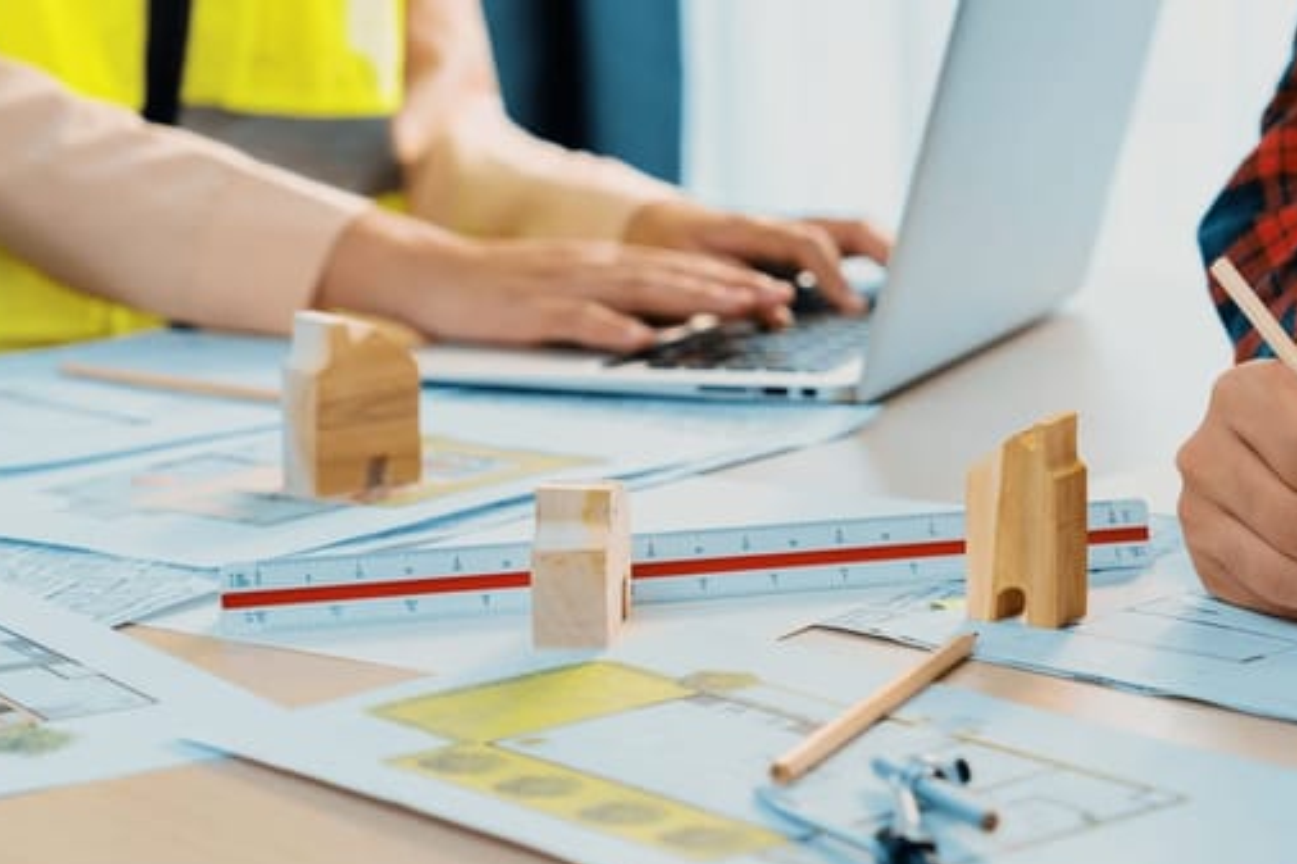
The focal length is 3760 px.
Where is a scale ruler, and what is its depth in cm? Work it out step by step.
Pixel: (652, 570)
Opposite edges: (221, 601), (1144, 531)
Apparent size = sqrt((1144 - 221)^2 + (601 - 531)^2) = 926 px
Real size: about 30.0 cm
Depth = focal length * real size / apparent size = 3760 * 30.0 / 926 = 121.8 cm
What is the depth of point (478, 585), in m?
1.21
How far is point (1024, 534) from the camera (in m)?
1.18
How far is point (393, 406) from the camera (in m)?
1.37
